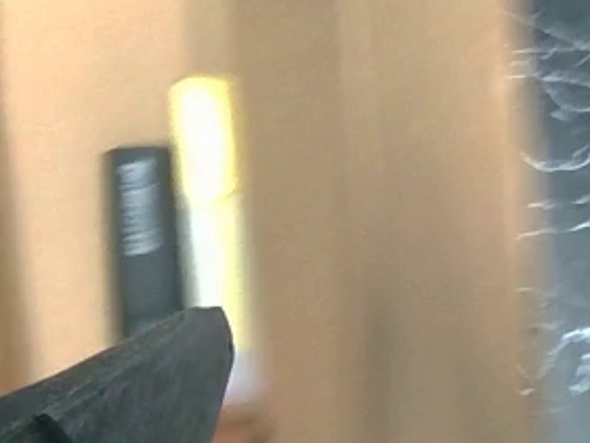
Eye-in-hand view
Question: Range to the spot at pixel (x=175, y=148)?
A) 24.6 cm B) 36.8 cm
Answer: B

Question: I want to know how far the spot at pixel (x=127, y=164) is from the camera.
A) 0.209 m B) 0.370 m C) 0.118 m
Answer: B

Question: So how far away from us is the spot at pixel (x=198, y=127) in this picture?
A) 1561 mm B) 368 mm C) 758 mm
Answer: B

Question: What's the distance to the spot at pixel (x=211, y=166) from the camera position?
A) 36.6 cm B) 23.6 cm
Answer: A

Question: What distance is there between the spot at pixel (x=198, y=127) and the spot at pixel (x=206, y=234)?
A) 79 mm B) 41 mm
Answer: B

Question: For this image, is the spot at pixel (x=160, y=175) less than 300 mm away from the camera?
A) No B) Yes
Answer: A

